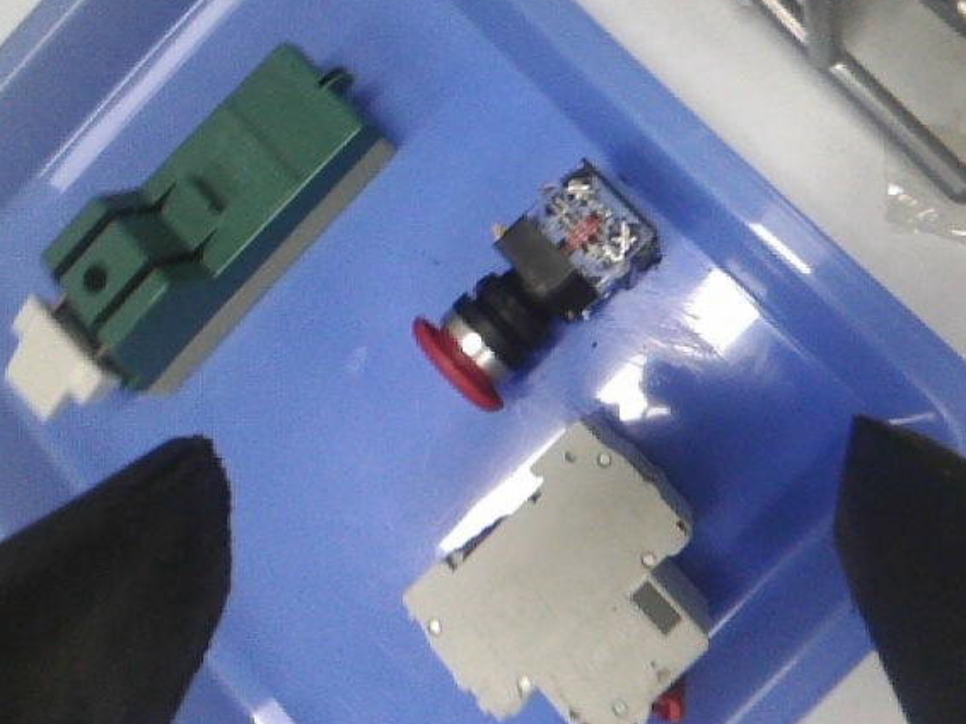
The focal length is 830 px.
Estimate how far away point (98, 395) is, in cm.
27.4
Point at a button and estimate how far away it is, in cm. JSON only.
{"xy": [533, 289], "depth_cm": 25.2}
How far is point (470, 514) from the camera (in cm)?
27.8
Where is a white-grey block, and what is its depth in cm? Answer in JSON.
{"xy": [560, 596], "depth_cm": 23.4}
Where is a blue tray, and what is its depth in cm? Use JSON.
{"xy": [791, 349], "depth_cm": 26.1}
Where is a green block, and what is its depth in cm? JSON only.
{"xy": [207, 236], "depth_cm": 27.3}
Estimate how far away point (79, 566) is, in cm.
6.7
